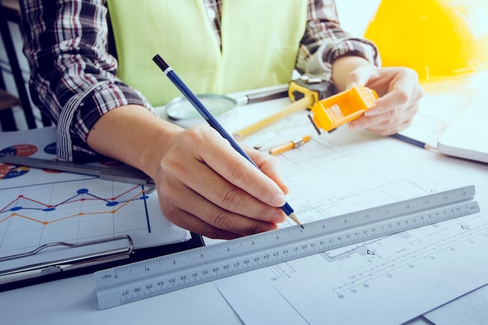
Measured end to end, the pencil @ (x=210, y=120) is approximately 180 mm.
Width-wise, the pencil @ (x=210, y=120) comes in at 6 mm.
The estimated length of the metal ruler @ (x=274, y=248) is 294 mm.
